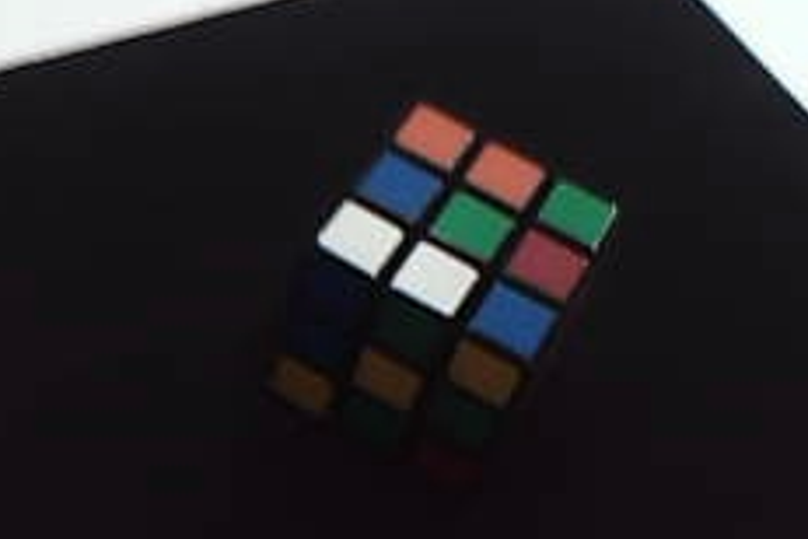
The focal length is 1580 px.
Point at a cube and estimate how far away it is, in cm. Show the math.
Pixel: (442, 274)
Endpoints: (356, 439), (512, 145)
Size in the image = sqrt((512 - 356)^2 + (439 - 145)^2) = 333 px
True size: about 8.1 cm
Depth = focal length * true size / size in the image = 1580 * 8.1 / 333 = 38.4 cm
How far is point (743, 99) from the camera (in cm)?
49.9
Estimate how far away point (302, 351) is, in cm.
37.6
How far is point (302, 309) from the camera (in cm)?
36.7
